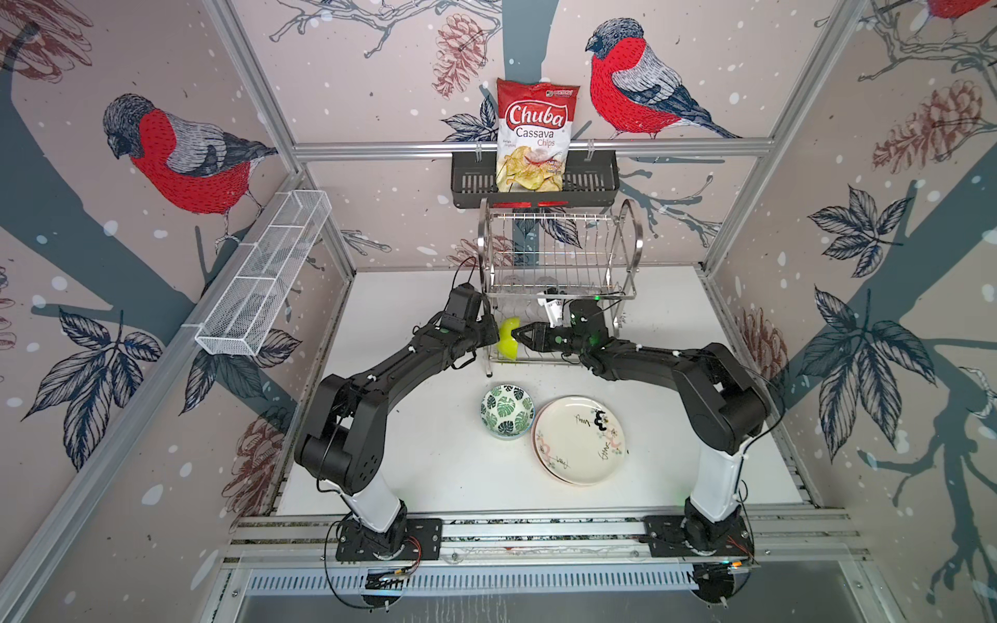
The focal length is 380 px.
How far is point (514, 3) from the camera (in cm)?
76.2
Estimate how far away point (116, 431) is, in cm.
52.1
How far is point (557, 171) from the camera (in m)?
0.888
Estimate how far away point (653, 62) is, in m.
0.837
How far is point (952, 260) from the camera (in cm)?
56.6
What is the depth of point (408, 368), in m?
0.562
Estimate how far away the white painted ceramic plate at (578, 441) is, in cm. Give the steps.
True span: about 20.9 cm
Edges: (531, 441), (626, 441)
Apparent span = 626 - 531 = 95 px
Distance = focal length * true span / apparent span = 380 * 20.9 / 95 = 83.6 cm
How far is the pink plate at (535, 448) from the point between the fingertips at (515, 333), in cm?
26.4
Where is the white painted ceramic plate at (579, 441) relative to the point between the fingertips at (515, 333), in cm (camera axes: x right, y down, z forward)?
14.2, 23.6, -6.8
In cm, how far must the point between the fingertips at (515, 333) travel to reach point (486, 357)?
9.5
